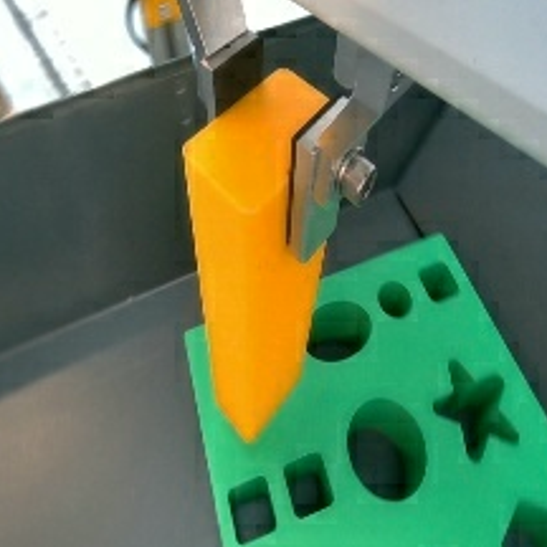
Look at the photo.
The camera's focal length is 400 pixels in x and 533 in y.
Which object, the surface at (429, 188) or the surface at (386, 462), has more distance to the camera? The surface at (429, 188)
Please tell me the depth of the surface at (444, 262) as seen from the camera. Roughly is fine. 341 millimetres
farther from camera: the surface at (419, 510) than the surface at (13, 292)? No
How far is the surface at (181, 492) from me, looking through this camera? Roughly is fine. 305 millimetres
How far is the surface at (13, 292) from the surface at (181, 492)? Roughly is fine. 195 millimetres
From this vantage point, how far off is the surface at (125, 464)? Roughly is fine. 313 millimetres
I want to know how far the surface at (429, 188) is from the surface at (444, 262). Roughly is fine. 92 millimetres
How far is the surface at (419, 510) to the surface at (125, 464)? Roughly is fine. 222 millimetres
